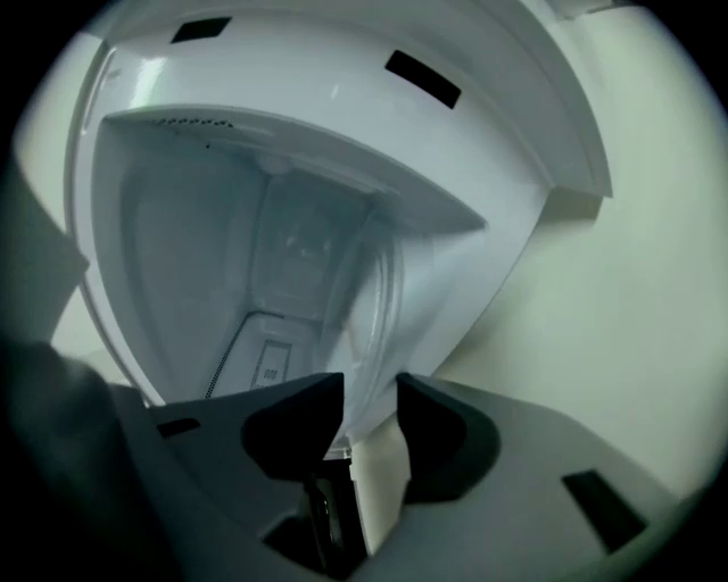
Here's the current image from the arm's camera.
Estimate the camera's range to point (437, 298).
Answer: 3.3 in
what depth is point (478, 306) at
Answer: 3.1 in
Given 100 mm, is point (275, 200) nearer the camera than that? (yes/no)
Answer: No
